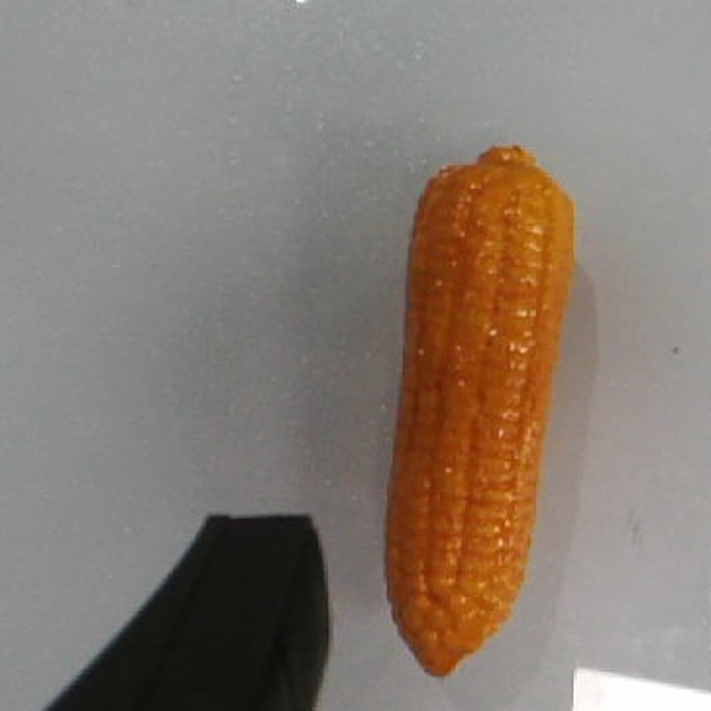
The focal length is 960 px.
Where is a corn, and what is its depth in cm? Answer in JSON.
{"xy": [493, 226], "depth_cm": 24.6}
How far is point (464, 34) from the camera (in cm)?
30.0
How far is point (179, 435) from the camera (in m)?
0.285
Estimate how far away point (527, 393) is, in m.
0.245
